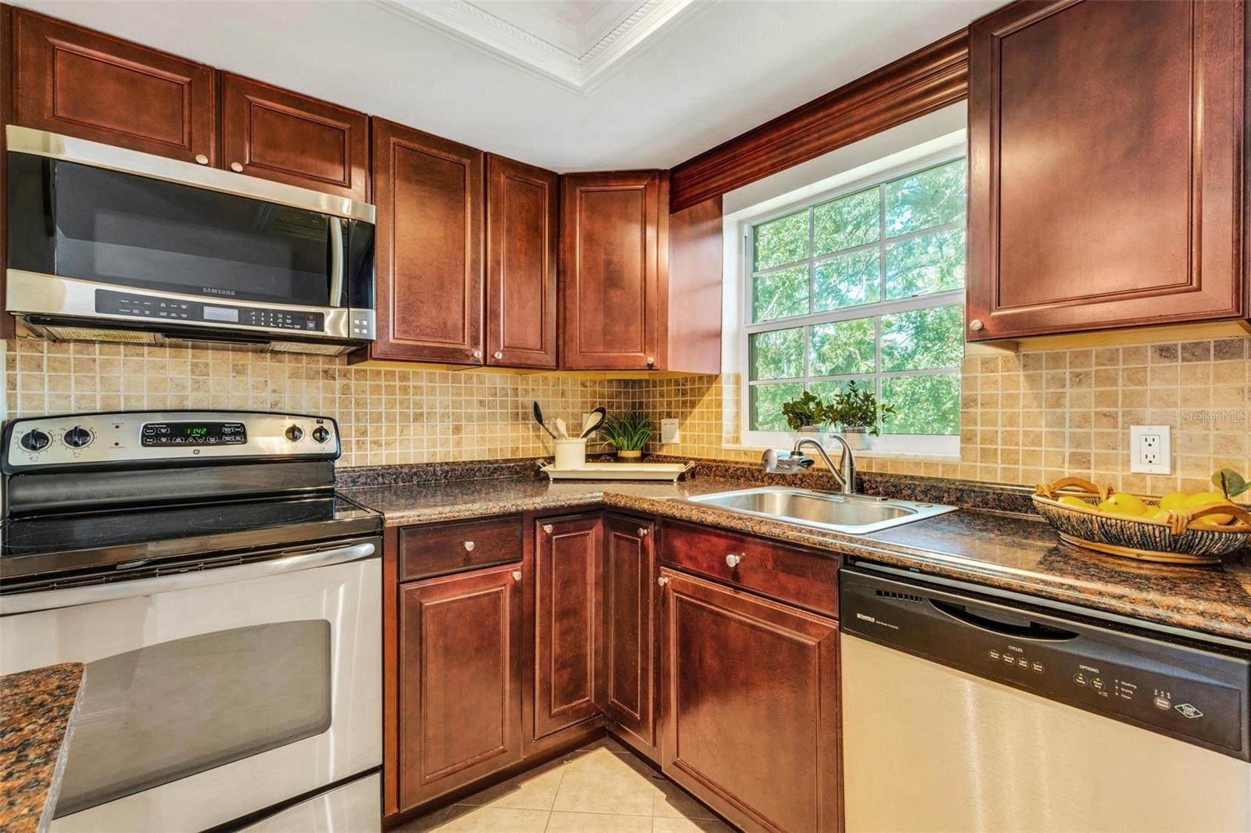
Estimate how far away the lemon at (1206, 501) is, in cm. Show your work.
Endpoints: (1186, 499), (1234, 519)
Actual size ≈ 9.5 cm
Size in the image = √((1234 − 1186)² + (519 − 499)²) = 52 px
Focal length ≈ 570 px
Distance from the camera = focal length × actual size ÷ size in the image = 570 × 9.5 ÷ 52 = 104.1 cm
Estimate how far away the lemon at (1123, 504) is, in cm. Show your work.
Endpoints: (1100, 502), (1148, 509)
Actual size ≈ 9.6 cm
Size in the image = √((1148 − 1100)² + (509 − 502)²) = 49 px
Distance from the camera = focal length × actual size ÷ size in the image = 570 × 9.6 ÷ 49 = 111.7 cm
